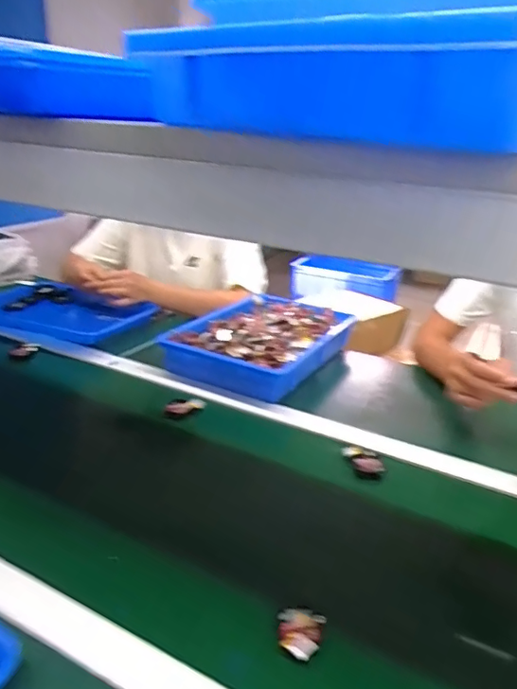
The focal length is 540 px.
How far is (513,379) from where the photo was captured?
2.398 feet

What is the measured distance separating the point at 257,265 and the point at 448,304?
43.7cm

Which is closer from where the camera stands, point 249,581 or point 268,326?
point 268,326

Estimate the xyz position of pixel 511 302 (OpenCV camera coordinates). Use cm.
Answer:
(46.1, -7.7, 98.9)

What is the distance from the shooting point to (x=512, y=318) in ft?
3.260

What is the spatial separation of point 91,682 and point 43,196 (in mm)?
824

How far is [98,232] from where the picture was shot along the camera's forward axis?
1374 mm

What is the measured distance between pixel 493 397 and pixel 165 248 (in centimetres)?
80.4

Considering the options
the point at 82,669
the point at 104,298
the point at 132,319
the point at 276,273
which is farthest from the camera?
the point at 276,273

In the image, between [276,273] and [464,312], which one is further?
[276,273]

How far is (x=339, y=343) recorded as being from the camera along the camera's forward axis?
1.020m

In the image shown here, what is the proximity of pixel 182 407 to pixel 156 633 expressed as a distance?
0.552 meters

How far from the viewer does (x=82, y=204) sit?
3.456ft

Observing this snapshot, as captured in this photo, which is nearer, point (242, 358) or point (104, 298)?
point (242, 358)

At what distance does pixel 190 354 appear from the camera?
858 millimetres

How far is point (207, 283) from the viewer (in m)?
1.280

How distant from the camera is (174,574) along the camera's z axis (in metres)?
1.061

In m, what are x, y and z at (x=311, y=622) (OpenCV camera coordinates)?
(0.047, 0.251, 0.490)

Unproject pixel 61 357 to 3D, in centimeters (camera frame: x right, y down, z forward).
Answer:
(-36.6, 2.4, 100.6)

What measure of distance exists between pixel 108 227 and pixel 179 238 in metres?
0.245

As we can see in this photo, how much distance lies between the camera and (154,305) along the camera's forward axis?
1109mm

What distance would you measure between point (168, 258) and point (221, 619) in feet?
2.591

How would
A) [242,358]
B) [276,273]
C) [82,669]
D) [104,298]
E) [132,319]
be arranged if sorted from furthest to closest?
1. [276,273]
2. [104,298]
3. [132,319]
4. [242,358]
5. [82,669]
